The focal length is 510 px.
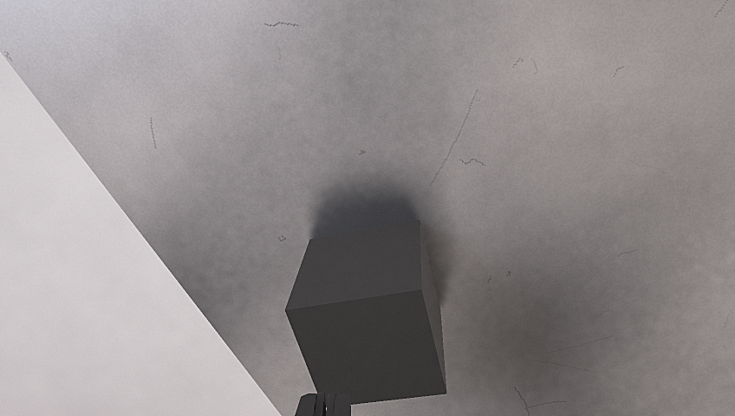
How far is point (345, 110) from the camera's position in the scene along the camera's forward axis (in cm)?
17.0

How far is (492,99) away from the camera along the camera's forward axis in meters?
0.165

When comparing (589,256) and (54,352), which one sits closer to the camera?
(589,256)

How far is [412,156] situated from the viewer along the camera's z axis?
17.6cm

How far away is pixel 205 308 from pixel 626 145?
17.2cm

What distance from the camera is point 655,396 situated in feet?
0.712

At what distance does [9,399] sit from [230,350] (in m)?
0.124

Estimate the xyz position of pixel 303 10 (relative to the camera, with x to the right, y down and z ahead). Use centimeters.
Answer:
(-2.0, -6.1, 15.7)

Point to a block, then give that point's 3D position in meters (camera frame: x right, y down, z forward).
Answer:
[369, 315], at (0.001, 0.033, 0.155)

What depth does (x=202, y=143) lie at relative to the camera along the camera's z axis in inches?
7.09

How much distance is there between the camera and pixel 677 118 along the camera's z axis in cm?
16.3

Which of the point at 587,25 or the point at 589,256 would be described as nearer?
the point at 587,25

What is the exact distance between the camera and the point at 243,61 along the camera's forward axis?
0.166 m

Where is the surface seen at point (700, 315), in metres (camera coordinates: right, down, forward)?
(0.129, 0.041, 0.196)

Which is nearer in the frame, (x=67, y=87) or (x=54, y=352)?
(x=67, y=87)

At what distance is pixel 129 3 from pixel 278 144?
63mm

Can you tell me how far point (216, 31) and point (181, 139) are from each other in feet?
0.133

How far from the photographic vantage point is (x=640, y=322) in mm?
200
